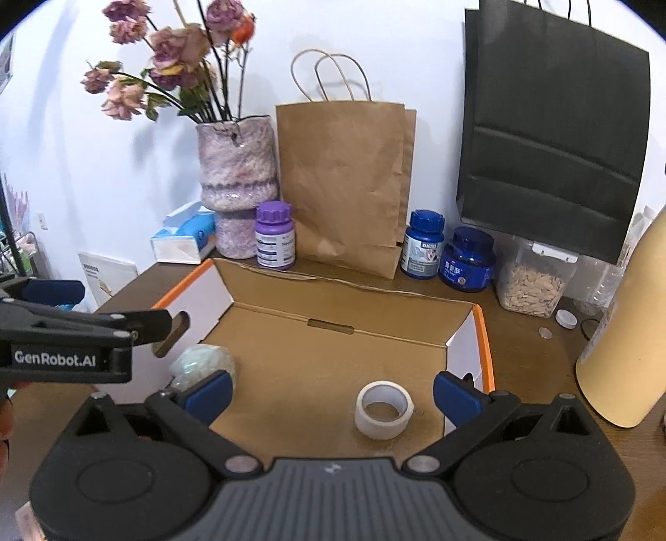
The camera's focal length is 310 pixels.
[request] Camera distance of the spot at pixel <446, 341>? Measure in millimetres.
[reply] Roughly 347 millimetres from the viewpoint.
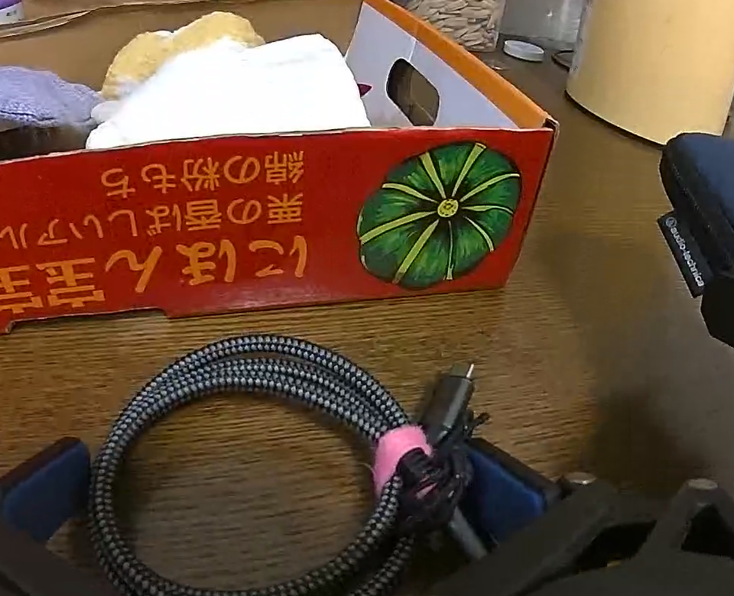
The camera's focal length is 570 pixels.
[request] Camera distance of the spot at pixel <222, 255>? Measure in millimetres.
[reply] Roughly 177 millimetres from the viewpoint.
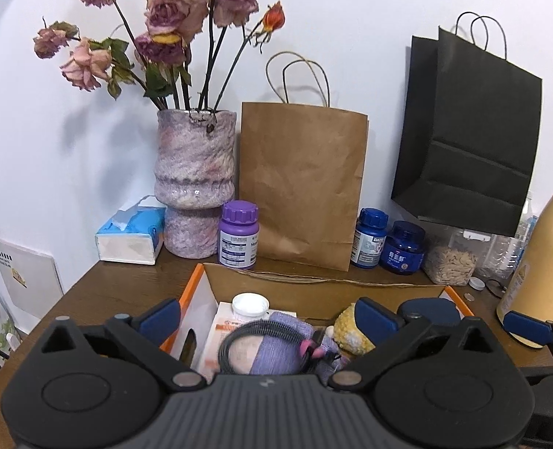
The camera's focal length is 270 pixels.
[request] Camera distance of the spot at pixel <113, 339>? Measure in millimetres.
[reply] Roughly 73 millimetres from the viewpoint.
